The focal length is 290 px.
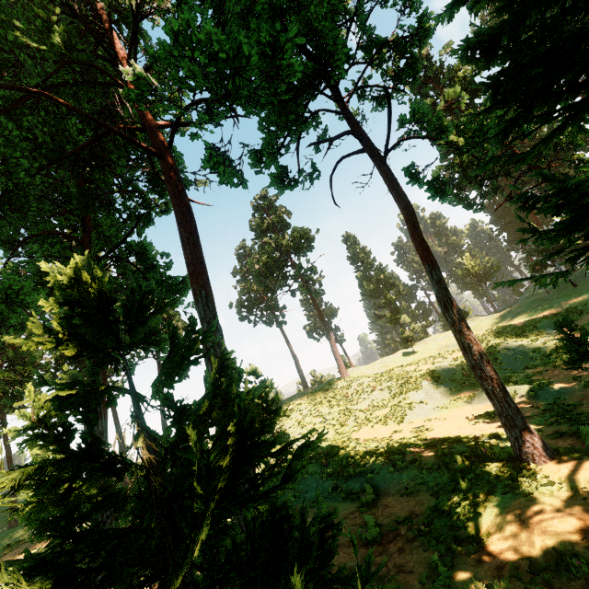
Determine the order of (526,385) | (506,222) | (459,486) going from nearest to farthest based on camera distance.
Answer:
(459,486) < (526,385) < (506,222)

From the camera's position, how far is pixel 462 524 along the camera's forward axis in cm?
697

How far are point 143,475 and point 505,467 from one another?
32.5 ft

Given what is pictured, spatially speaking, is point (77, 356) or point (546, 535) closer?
point (77, 356)

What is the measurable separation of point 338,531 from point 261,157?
12908mm

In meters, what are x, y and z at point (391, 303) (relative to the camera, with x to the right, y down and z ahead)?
(17.38, 1.57, 52.72)

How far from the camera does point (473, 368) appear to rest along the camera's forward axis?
9.00 m

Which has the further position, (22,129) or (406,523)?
(22,129)

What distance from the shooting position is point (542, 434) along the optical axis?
1067 centimetres

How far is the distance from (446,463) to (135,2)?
62.8 feet

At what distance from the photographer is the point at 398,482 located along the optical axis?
34.0 feet

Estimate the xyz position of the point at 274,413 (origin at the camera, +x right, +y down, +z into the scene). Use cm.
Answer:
(-17, 101, 250)

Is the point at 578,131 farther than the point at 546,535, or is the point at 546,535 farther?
the point at 546,535

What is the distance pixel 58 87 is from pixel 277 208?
34.4m

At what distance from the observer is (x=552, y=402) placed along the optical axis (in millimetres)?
14078

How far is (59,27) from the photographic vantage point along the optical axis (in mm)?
9914

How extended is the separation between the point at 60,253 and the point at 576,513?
1900 centimetres

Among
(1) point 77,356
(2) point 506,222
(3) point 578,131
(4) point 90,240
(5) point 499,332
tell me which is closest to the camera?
(1) point 77,356

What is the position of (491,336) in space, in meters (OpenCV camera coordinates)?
(19.72, 4.18, 29.42)

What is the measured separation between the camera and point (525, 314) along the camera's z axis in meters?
34.9

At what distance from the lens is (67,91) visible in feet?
34.1

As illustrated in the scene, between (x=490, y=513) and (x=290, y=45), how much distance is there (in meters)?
11.8

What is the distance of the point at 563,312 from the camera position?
28.0m
